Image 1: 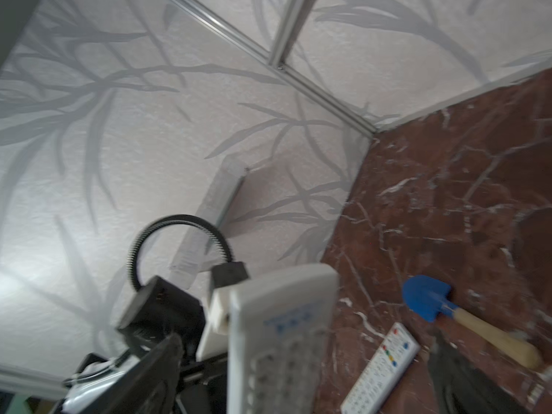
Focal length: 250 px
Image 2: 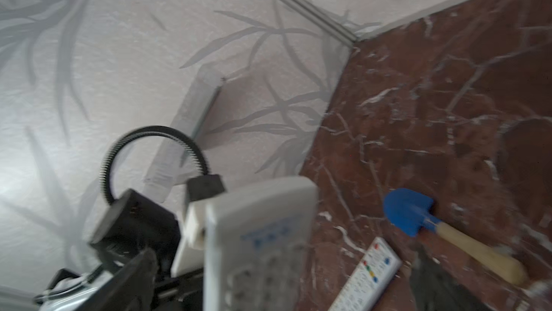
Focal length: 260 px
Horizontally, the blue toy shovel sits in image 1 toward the right.
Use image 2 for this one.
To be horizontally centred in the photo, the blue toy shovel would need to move left.
